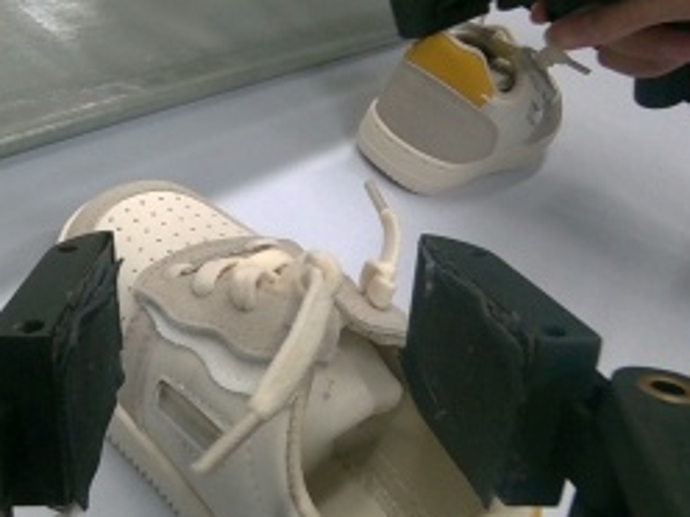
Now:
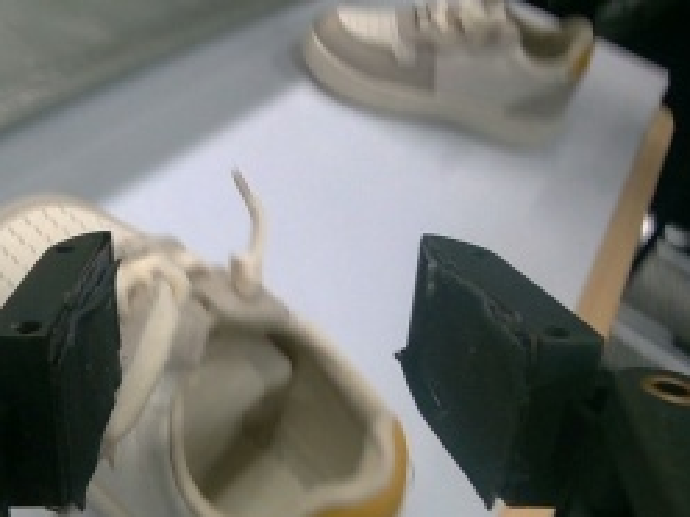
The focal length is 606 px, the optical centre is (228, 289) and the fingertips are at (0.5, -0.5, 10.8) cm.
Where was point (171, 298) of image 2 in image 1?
[323, 291]
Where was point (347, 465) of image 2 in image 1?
[472, 504]
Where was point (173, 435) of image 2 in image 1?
[293, 435]
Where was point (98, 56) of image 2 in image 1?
[213, 61]
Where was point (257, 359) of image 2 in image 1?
[368, 377]
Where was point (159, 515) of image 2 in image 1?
out of view
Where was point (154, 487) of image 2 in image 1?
[263, 492]
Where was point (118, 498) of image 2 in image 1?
[208, 501]
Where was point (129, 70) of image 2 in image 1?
[240, 78]
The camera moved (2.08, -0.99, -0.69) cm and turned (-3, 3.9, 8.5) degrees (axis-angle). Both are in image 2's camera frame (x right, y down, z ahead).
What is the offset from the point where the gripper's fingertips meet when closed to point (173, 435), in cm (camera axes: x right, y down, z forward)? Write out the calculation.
Match in image 1: (293, 435)
Lens distortion: small
Corrected for the turn = (293, 435) rotated by (3, -3.9, -8.5) degrees = (269, 393)
Parallax in x = 269 - 173 = 96 px
Pixels from centre = 269 - 228 = 41 px
Depth = (focal length · move right - pixels from centre · move ahead) / parallax = (606 · 2.08 - 41 · (-0.69)) / 96 = (1260.48 - (-28.29)) / 96 = 1288.77 / 96 = 13.4 cm
Right of the camera = (x - centre x) · depth / focal length = (173 - 228) · 13.4 / 606 = -1.2 cm
Down from the camera = (y - centre y) · depth / focal length = (435 - 289) · 13.4 / 606 = 3.2 cm
Offset = (right, down, depth) - fingertips = (-1.2, 3.2, 13.4) - (0.5, -0.5, 10.8) = (-1.7, 3.7, 2.6) cm
Between the fingers? no
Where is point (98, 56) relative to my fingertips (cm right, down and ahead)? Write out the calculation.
Match in image 1: (213, 61)
Lens distortion: small
Corrected for the turn = (213, 61) rotated by (3, -3.9, -8.5) degrees = (134, 31)
Parallax in x = 134 - 98 = 36 px
Pixels from centre = 134 - 228 = -94 px
Depth = (focal length · move right - pixels from centre · move ahead) / parallax = (606 · 2.08 - (-94) · (-0.69)) / 36 = (1260.48 - 64.86) / 36 = 1195.62 / 36 = 33.2 cm
Right of the camera = (x - centre x) · depth / focal length = (98 - 228) · 33.2 / 606 = -7.1 cm
Down from the camera = (y - centre y) · depth / focal length = (56 - 289) · 33.2 / 606 = -12.8 cm
Offset = (right, down, depth) - fingertips = (-7.1, -12.8, 33.2) - (0.5, -0.5, 10.8) = (-7.6, -12.3, 22.4) cm
Between the fingers? no
